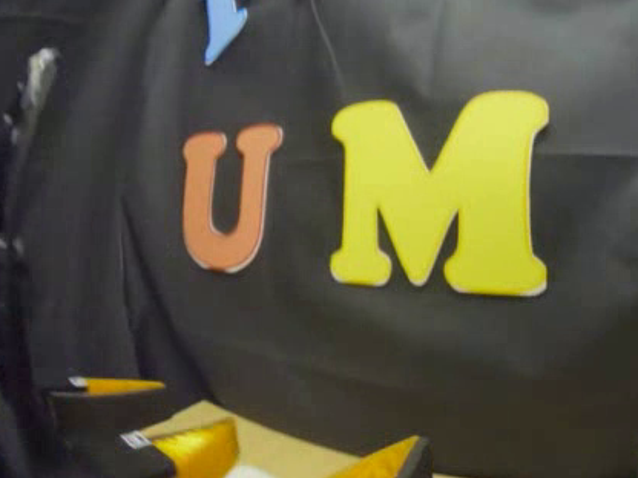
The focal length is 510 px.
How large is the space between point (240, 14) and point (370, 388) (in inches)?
35.85

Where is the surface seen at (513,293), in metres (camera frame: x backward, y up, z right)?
(-0.672, -0.087, 0.273)

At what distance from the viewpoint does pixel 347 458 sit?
0.864 metres

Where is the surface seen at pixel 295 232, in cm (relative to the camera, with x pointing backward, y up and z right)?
(-90.1, 1.5, -4.3)

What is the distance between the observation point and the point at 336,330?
0.848m

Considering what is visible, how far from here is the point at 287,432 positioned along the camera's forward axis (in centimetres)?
96.3

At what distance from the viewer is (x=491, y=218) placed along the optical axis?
2.248 feet

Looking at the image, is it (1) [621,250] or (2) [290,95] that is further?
(2) [290,95]

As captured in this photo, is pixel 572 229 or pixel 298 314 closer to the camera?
pixel 572 229

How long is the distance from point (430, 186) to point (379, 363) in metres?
0.335

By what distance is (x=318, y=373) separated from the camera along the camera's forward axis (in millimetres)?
883

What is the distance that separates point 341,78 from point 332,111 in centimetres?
6.6

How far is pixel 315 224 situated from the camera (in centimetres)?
87.6

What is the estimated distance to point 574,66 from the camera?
24.19 inches

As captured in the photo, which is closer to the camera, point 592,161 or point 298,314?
point 592,161

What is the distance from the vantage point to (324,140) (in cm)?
86.8

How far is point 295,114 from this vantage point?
0.909m

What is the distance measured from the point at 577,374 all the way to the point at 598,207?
27.5cm

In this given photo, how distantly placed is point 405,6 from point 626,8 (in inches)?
14.14

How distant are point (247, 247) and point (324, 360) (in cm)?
28.2

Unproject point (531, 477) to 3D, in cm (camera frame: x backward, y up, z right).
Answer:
(-68.1, -44.4, 31.2)
